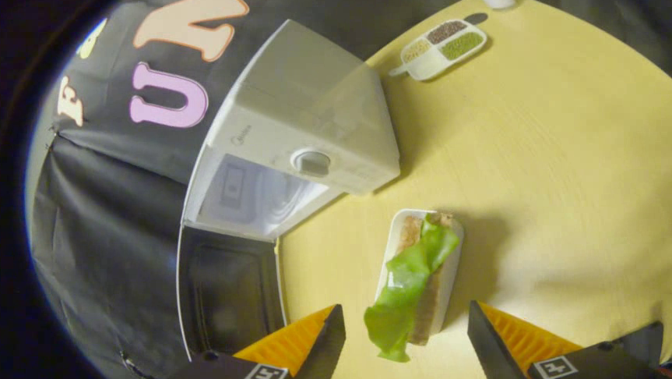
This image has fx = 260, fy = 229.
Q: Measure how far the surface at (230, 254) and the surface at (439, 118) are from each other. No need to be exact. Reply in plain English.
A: Around 0.52 m.
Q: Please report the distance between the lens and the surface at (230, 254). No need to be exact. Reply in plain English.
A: Depth: 0.52 m.
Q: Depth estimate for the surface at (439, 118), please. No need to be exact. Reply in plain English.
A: About 0.32 m.
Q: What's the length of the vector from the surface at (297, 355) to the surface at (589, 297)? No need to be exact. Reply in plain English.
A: Around 0.23 m, point to point.
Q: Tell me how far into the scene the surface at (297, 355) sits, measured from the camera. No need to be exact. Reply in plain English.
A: It's 0.09 m away.
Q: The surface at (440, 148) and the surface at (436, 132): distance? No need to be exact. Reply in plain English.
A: Close to 0.03 m.
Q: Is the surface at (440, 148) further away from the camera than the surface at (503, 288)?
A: yep
